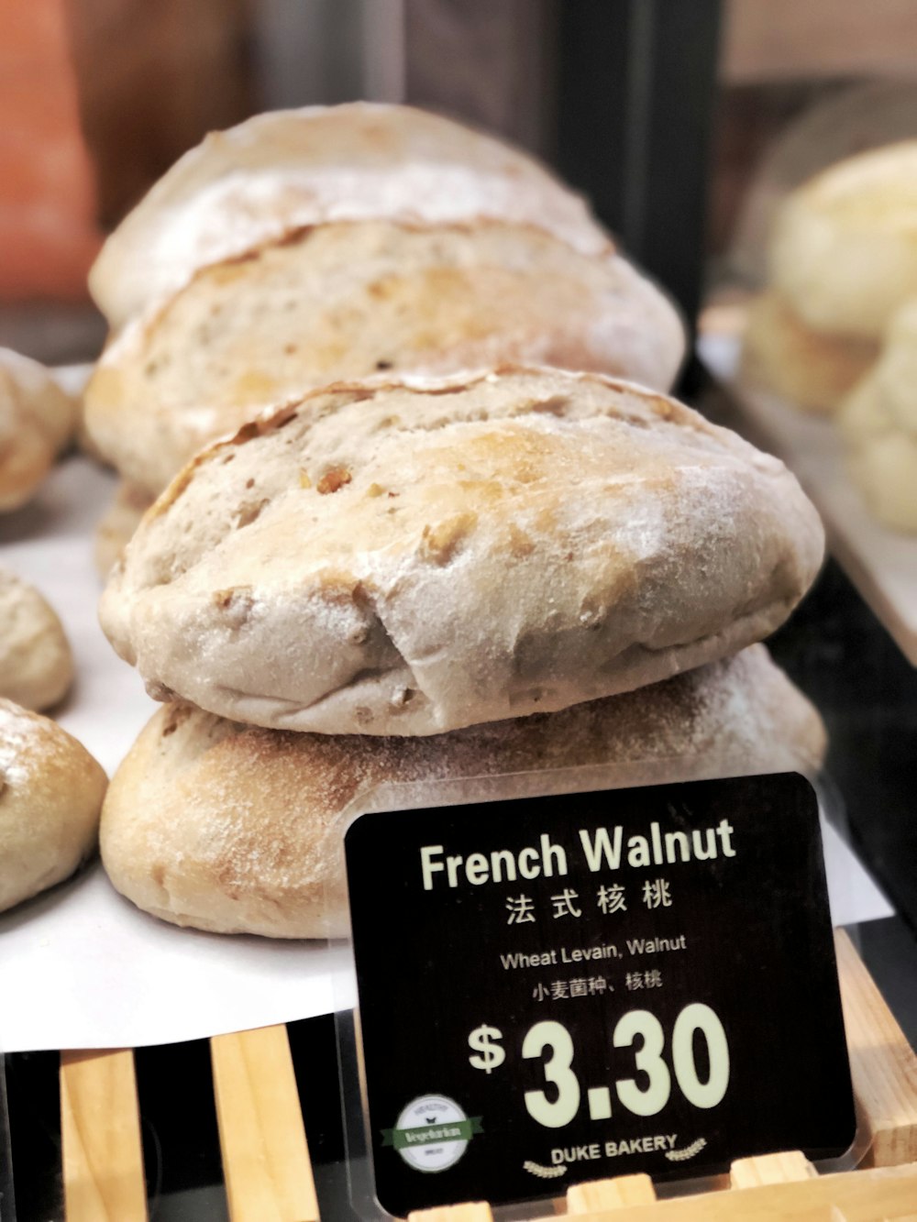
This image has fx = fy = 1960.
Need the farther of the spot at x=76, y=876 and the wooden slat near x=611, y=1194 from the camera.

The spot at x=76, y=876

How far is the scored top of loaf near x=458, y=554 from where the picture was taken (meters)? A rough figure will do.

0.39 m

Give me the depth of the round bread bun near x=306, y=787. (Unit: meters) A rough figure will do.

0.43 m

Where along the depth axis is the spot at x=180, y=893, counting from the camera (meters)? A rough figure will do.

0.42 m

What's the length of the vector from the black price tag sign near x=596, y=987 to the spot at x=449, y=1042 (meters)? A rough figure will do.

0.03 m

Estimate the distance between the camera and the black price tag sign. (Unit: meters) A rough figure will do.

0.38 m

